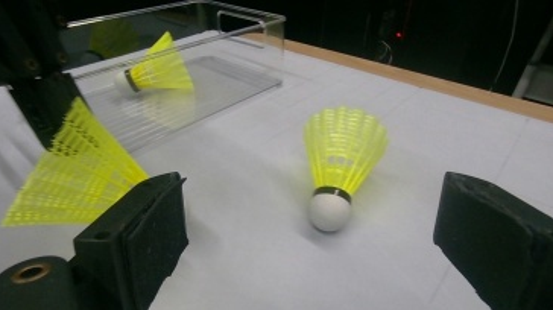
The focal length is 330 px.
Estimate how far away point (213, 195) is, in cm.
24.7
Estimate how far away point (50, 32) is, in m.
0.165
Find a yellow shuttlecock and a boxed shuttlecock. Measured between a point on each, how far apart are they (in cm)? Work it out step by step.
Yellow shuttlecock: at (345, 132), depth: about 22.4 cm
Boxed shuttlecock: at (178, 60), depth: about 28.4 cm
Offset in the image plane: about 15.1 cm
Depth offset = 28.4 - 22.4 = 6.0 cm
Distance = sqrt(offset in the image plane^2 + depth offset^2) = sqrt(15.1^2 + 6.0^2) = 16.2 cm
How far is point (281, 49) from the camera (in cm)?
37.4
